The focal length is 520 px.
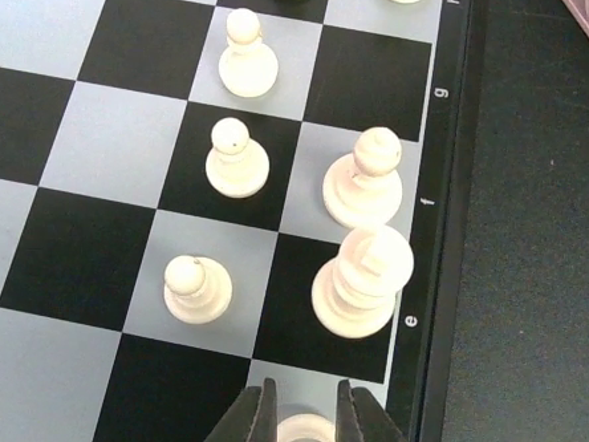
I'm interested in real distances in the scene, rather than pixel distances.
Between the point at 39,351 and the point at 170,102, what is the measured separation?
7.1 cm

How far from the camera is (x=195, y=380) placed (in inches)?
4.73

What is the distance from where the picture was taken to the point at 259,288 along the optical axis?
0.415ft

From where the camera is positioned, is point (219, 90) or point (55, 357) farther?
point (219, 90)

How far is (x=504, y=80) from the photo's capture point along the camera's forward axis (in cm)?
16.3

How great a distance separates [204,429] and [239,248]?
43 mm

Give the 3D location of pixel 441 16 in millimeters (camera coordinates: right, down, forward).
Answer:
(42, -59, 151)

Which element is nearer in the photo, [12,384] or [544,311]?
[12,384]

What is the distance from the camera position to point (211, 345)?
0.12 m

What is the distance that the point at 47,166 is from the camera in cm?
13.6

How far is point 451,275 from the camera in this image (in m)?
0.13

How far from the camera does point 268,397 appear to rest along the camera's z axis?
0.280ft

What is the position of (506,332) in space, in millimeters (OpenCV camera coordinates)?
(58, 30, 140)

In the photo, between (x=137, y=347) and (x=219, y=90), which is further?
(x=219, y=90)

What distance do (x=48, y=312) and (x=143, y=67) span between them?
70 millimetres

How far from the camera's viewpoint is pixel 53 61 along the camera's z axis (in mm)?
146

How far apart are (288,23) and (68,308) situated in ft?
0.32

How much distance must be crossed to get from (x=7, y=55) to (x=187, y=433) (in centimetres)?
11.3

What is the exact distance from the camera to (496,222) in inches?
5.87

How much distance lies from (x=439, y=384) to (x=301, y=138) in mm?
71

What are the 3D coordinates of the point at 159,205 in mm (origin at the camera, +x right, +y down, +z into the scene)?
(-34, -4, 133)
